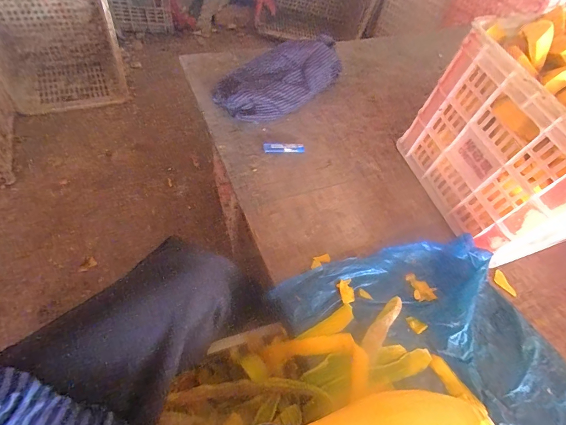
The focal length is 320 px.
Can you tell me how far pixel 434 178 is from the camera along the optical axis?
0.706 metres

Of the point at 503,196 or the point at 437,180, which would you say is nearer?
the point at 503,196

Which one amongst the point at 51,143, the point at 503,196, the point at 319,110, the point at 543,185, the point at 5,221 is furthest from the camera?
the point at 51,143

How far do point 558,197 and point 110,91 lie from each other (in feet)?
4.359

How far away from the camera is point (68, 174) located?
1.023 metres

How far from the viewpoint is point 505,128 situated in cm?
53.5

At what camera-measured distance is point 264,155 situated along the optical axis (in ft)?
2.256

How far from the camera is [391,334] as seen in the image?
0.534 meters

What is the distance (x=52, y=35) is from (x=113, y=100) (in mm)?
299

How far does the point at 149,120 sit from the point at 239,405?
1.024m

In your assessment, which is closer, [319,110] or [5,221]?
[319,110]

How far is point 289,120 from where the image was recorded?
746mm

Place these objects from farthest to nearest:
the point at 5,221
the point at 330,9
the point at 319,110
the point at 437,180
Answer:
the point at 330,9 → the point at 5,221 → the point at 319,110 → the point at 437,180

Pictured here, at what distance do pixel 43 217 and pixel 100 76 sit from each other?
0.591m

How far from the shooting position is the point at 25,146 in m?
1.041

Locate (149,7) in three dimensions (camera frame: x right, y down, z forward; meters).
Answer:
(-0.581, -0.894, 1.416)

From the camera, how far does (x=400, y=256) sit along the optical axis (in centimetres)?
60.4

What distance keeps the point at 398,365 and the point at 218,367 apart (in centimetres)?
32.3

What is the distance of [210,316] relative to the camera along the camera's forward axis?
41.2 centimetres

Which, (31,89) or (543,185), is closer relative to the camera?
(543,185)

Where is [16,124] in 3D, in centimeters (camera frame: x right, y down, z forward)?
(-84.6, -27.9, 103.0)

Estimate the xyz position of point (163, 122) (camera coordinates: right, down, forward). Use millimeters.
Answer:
(-443, -335, 1204)

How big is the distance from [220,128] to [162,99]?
71.7 centimetres
